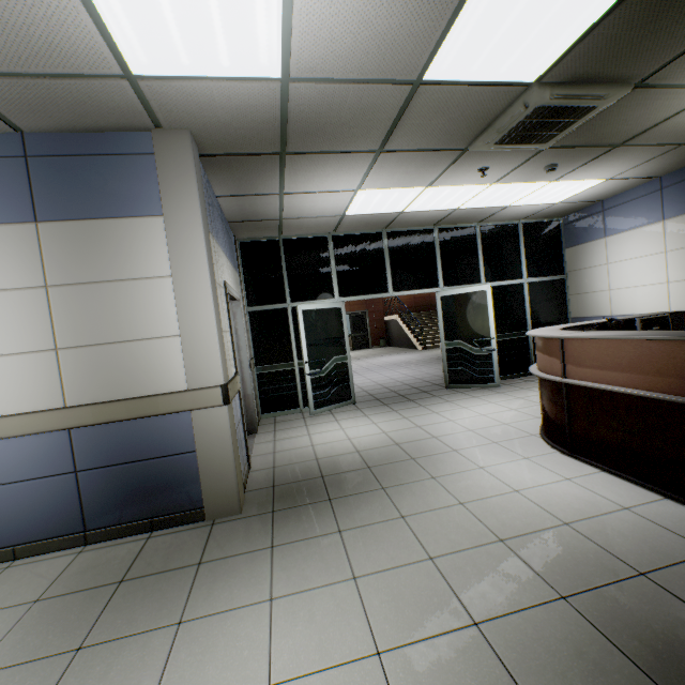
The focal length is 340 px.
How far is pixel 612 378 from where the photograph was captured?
282 cm

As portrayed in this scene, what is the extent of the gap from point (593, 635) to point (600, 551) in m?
0.65

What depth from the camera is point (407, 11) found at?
1979 millimetres

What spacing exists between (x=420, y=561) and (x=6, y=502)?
3.17m

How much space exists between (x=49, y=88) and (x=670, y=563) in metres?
4.74

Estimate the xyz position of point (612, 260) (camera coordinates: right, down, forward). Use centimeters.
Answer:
(505, -153, 640)

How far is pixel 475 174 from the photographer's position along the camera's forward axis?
4504mm

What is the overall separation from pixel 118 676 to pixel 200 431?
154cm

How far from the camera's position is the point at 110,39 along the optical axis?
1950 millimetres

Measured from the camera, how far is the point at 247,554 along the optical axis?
242cm

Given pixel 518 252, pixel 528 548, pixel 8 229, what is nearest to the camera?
pixel 528 548

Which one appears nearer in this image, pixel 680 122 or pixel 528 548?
pixel 528 548

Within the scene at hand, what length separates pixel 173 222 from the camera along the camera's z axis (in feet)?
9.30

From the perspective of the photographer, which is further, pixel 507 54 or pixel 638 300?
pixel 638 300

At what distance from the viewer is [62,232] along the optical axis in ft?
8.89

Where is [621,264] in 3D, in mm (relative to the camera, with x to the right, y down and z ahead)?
(5091, -1417, 6254)

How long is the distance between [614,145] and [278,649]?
5.82m

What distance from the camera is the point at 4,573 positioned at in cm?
254

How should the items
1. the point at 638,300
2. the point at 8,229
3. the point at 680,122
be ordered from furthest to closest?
the point at 638,300
the point at 680,122
the point at 8,229

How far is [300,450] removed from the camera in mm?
4422

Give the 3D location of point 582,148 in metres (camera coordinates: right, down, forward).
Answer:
(2.86, -2.31, 4.07)

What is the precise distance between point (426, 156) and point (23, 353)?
4219mm

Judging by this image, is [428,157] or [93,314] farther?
[428,157]
